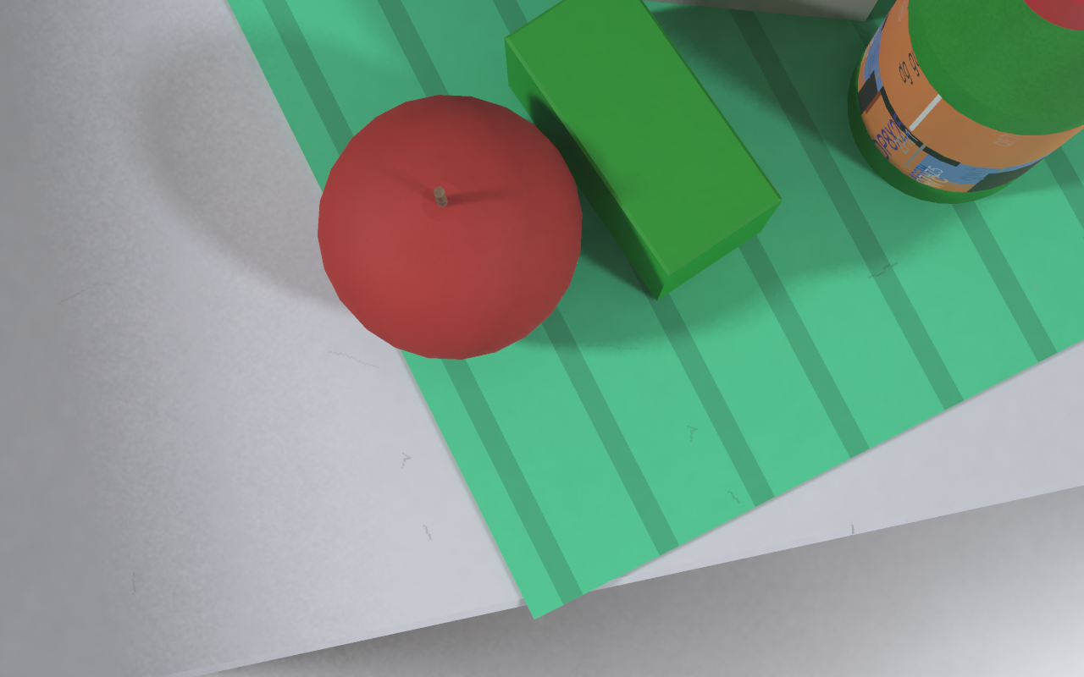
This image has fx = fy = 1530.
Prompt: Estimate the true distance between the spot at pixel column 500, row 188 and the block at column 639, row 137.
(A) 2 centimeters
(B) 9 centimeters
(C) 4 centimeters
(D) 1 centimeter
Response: (C)

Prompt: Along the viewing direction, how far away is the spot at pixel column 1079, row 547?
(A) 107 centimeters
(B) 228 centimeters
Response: (A)

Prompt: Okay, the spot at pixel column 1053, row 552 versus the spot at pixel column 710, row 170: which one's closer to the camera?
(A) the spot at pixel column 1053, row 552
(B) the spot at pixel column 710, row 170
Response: (B)

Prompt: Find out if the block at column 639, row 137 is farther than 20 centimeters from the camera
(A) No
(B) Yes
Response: (B)

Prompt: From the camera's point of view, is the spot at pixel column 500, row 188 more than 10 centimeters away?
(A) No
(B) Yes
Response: (B)

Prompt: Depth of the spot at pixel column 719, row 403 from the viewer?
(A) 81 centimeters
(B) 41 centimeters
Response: (B)

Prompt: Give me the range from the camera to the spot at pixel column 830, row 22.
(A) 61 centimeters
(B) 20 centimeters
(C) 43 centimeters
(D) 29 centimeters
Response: (C)

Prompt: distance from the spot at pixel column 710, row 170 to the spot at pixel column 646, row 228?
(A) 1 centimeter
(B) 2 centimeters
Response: (B)

